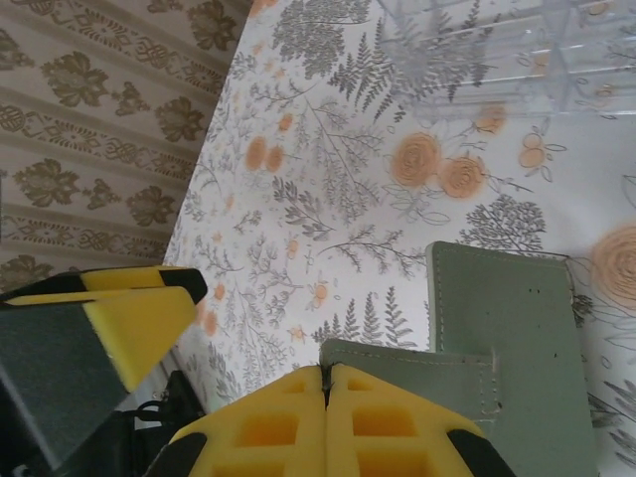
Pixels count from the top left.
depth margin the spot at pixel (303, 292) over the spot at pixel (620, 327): 16.5 cm.
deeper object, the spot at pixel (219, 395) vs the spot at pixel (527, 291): The spot at pixel (219, 395).
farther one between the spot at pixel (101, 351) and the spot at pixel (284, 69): The spot at pixel (284, 69).
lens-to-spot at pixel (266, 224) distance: 39.9 cm.
